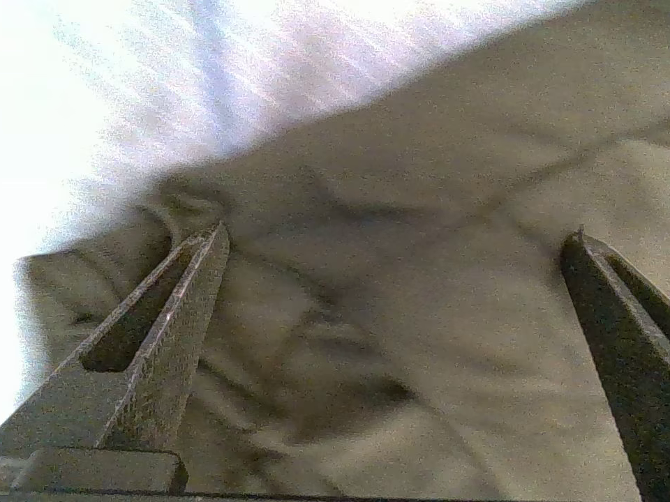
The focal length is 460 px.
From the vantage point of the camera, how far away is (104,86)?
0.11 meters

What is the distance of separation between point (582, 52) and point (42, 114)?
0.492 ft

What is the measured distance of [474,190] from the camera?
0.14 meters

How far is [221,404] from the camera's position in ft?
0.43

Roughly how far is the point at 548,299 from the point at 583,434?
0.163ft

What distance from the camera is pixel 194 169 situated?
12.4 cm

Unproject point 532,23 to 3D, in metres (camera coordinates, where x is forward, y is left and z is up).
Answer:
(0.136, -0.061, 0.070)

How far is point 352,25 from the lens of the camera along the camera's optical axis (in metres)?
0.12

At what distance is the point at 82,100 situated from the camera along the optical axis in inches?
4.39

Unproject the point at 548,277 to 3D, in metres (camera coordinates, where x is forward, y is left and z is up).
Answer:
(0.141, -0.068, -0.009)

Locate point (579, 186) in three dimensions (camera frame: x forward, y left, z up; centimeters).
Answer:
(14.0, -7.8, 2.1)

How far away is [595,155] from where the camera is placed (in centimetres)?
14.0

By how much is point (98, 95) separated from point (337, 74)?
0.06 m

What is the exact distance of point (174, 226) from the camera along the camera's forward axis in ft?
0.41

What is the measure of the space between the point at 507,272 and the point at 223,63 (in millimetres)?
102

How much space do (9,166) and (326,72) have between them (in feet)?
0.27

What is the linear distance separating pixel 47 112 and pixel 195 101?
3.3 cm

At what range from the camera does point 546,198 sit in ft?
0.45
